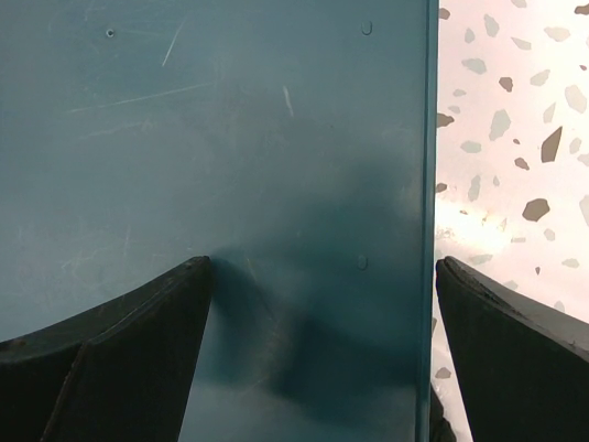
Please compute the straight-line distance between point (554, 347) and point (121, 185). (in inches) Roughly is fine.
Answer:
About 6 inches
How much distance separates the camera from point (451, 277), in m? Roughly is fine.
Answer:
About 0.13 metres
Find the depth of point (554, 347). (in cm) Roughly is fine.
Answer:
About 7 centimetres
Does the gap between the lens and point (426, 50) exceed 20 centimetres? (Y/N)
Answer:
N
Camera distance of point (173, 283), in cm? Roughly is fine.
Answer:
About 12 centimetres
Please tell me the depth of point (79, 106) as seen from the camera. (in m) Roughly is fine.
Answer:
About 0.16 metres
